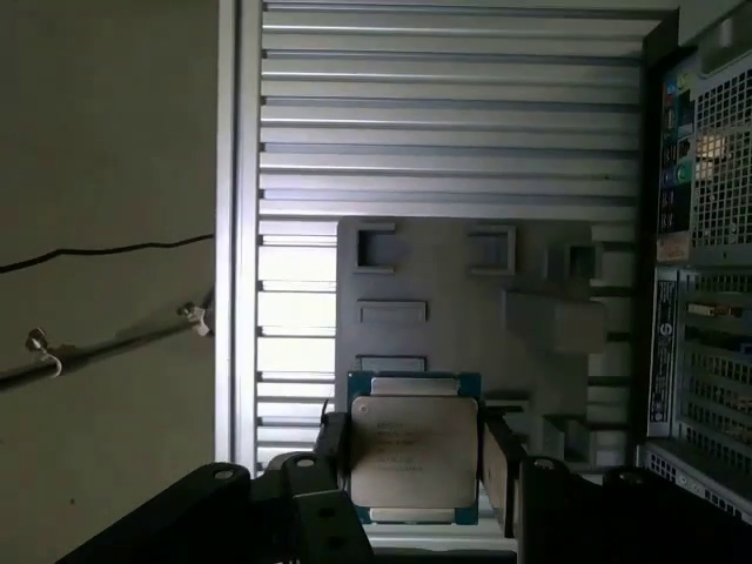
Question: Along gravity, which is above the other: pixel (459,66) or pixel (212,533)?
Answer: Pixel (212,533)

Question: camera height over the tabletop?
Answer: 0.40 m

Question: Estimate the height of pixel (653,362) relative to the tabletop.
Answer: 0.02 m

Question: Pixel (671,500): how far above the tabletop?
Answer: 0.30 m

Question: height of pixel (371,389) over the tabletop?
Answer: 0.24 m

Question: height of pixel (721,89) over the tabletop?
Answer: 0.08 m

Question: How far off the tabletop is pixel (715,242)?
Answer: 0.08 m

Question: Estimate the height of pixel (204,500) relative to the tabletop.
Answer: 0.31 m

